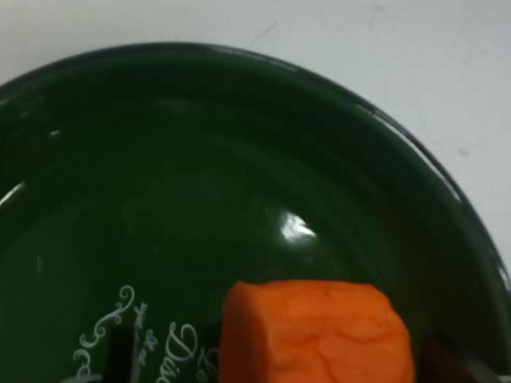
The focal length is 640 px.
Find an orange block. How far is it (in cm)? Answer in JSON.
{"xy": [320, 360], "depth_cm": 17.6}
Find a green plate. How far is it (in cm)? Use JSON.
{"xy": [44, 207], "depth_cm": 24.2}
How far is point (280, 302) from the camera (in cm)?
18.5
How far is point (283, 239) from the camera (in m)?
0.24
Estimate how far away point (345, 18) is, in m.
0.27
